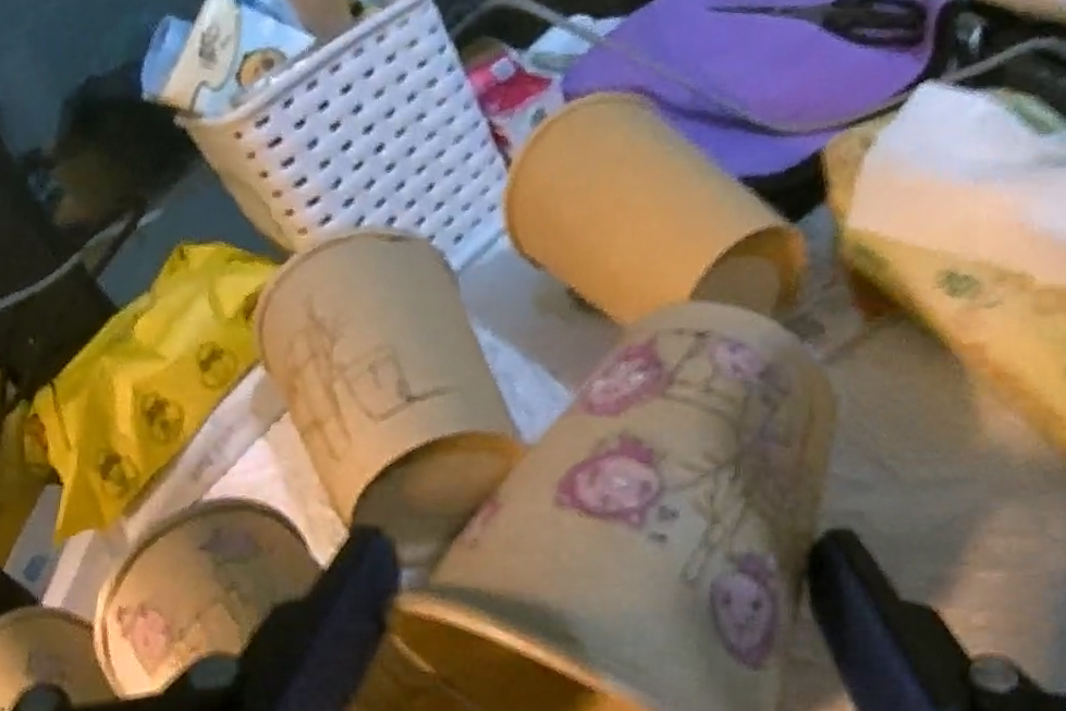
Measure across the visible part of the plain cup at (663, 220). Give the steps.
Actual span ≈ 5.7 cm
Edges: (591, 306), (712, 163)
Span in the image = √((712 - 591)² + (306 - 163)²) = 187 px
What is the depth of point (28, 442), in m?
0.211
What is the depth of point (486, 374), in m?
0.182
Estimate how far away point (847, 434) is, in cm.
17.8
